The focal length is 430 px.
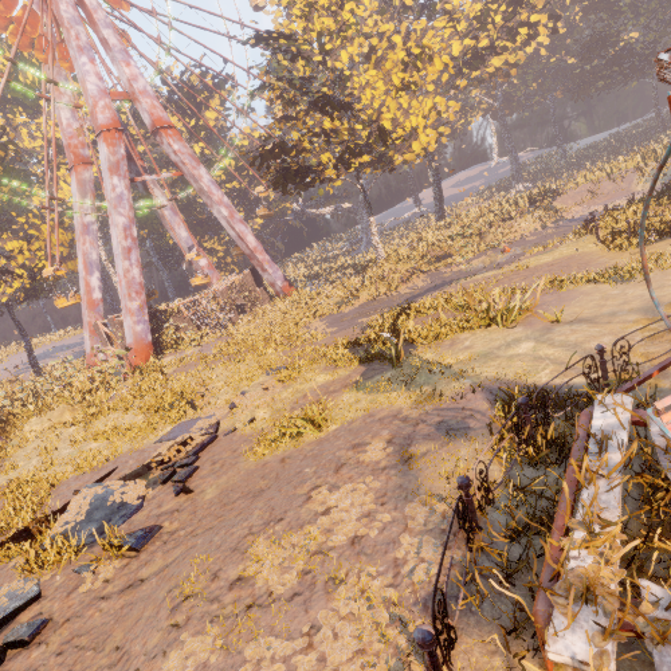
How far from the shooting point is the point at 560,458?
593cm

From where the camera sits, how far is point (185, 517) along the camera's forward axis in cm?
802

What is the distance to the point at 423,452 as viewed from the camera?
23.3 feet

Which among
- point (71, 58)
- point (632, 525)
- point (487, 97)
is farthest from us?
point (487, 97)

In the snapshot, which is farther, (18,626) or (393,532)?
(18,626)

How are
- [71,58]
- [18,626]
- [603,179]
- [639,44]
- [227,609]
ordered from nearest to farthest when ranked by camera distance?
[227,609]
[18,626]
[71,58]
[603,179]
[639,44]

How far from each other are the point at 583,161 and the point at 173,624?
74.8m

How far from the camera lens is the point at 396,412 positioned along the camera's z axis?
9181mm

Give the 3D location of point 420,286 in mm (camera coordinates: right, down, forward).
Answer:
(5091, -2844, 26776)

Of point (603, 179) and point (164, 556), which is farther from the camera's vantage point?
point (603, 179)

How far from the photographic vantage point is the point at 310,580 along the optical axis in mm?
4992

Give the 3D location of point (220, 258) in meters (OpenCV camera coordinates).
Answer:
(-16.21, -10.56, 60.41)

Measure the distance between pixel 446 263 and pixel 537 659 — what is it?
30216 millimetres

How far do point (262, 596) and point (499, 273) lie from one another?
18107 mm

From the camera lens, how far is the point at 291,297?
36378 mm

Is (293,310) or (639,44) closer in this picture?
(293,310)

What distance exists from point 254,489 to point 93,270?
3118cm

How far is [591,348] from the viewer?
30.8 ft

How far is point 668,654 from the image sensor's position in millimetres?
2581

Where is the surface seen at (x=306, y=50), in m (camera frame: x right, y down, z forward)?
(-1.91, -17.62, 28.39)

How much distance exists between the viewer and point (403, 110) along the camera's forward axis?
91.7ft

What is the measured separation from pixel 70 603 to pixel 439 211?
4671 centimetres

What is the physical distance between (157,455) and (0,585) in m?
4.60
